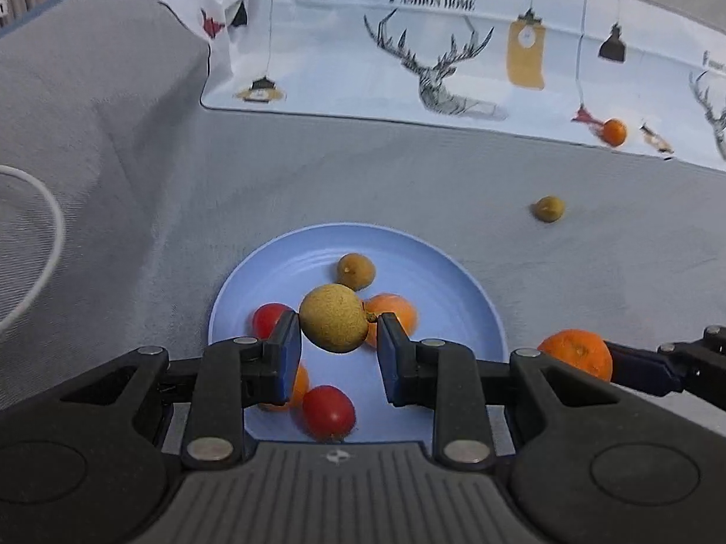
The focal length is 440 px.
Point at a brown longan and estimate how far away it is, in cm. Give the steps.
Pixel: (355, 271)
Opposite edges: (337, 262), (373, 280)
Size in the image = √((373 - 337)² + (280 - 262)²) = 40 px
True size ≈ 2.9 cm
Distance = focal length × true size / size in the image = 440 × 2.9 / 40 = 31.9 cm
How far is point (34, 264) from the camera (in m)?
0.173
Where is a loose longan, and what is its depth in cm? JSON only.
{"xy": [548, 209], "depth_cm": 40.4}
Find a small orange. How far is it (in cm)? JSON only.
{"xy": [614, 131], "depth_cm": 52.3}
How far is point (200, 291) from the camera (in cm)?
30.6
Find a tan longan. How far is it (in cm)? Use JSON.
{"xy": [333, 319], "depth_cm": 14.1}
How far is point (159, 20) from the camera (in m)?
0.355
